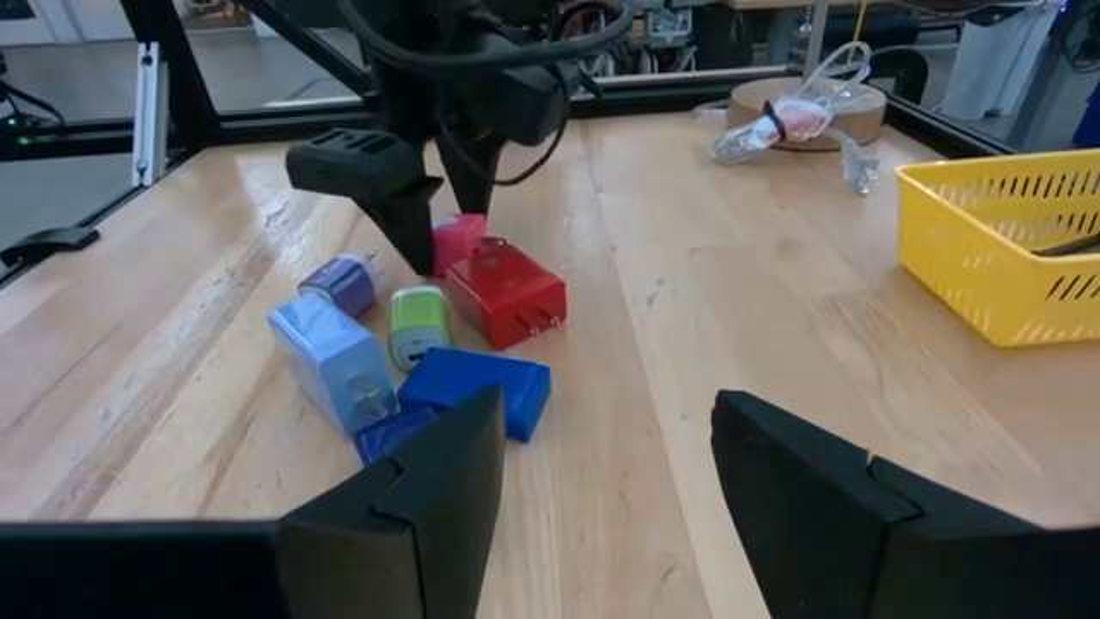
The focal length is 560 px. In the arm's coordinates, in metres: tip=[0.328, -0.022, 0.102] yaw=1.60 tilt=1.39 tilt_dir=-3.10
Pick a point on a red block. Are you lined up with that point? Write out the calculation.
Red block: pixel (506, 293)
Going straight down, the gripper lands: below the image
Error right in the image ≈ -0.040 m
Error up in the image ≈ 0.169 m
Image right, in the arm's axes = (cos(yaw), sin(yaw)) = (cos(1.60), sin(1.60)) = (-0.029, 1.000)
Image up, in the arm's axes = (-sin(yaw), cos(yaw)) = (-1.000, -0.029)
Move = error right × image right + error up × image up = -0.040 × (-0.029, 1.000) + 0.169 × (-1.000, -0.029) = (-0.168, -0.045) m
Target = tip + move = (0.328, -0.022) + (-0.168, -0.045) = (0.160, -0.067) m
Distance to move = √((-0.168)² + (-0.045)²) = 0.174 m
Lined up (within 0.02 m)? 0.174 ≥ 0.02, so no
